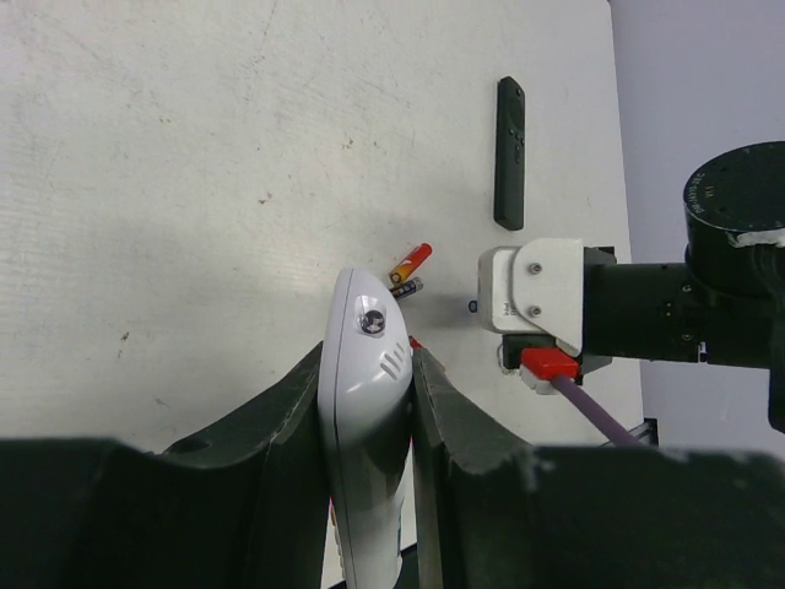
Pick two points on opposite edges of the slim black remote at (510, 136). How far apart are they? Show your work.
Real span ≈ 15.4 cm
Endpoints: (508, 230), (512, 77)
Span in pixels = √((512 - 508)² + (230 - 77)²) = 153 px
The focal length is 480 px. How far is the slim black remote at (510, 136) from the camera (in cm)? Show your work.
Depth = focal length × real span / span in pixels = 480 × 15.4 / 153 = 48.3 cm
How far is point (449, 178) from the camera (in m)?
0.393
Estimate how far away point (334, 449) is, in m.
0.103
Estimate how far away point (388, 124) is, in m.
0.340
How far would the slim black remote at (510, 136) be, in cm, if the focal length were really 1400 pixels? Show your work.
Depth = focal length × real span / span in pixels = 1400 × 15.4 / 153 = 140.9 cm
